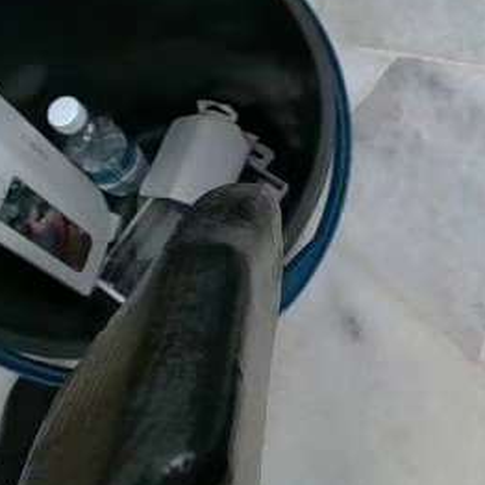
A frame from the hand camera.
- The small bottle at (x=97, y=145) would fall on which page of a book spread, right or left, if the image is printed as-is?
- left
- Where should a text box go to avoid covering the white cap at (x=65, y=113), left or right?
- right
